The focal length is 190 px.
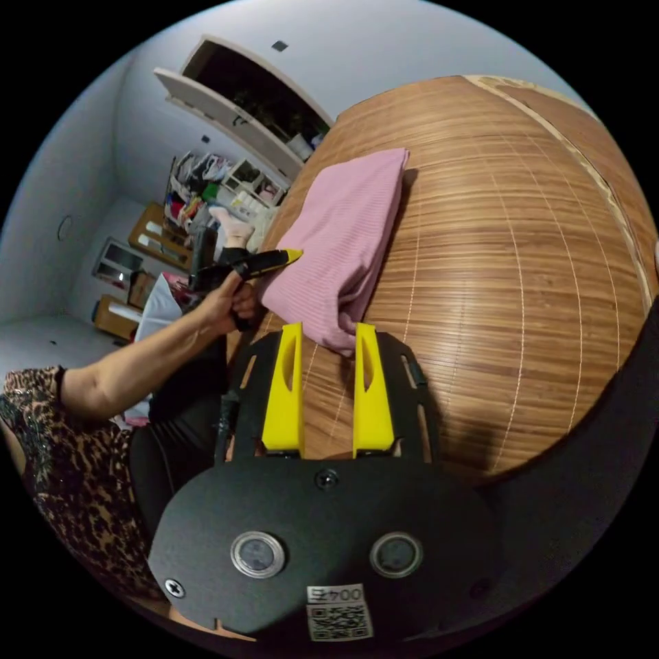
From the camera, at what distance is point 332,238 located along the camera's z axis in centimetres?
29.4

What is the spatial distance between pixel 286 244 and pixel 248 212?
8.041 feet

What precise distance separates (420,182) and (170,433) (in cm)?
72.9

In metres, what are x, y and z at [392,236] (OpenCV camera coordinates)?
(0.094, -0.150, 0.265)

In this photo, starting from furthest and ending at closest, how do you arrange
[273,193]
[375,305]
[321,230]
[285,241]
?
[273,193] > [285,241] > [321,230] > [375,305]

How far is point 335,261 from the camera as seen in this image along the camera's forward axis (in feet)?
0.89

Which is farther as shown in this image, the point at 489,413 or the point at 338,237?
the point at 338,237

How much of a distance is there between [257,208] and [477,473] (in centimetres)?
290.0

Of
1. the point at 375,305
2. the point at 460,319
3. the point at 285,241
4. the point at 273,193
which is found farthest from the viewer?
the point at 273,193

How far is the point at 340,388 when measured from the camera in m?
0.25

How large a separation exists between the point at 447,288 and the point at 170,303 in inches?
60.25

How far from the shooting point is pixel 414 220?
24.6cm

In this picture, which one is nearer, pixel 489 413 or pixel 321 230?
pixel 489 413

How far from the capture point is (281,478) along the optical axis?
45mm

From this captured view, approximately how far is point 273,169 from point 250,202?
1.835ft

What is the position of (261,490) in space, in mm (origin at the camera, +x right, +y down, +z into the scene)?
(-20, 44, 41)

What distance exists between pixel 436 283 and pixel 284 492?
24.0 centimetres

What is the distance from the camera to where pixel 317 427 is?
0.25 m

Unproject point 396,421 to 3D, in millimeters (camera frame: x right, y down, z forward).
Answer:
(25, 34, 67)

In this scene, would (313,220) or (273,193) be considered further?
(273,193)

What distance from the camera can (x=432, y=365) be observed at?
18.7 centimetres

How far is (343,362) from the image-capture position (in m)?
0.25

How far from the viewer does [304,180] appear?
55.1 cm
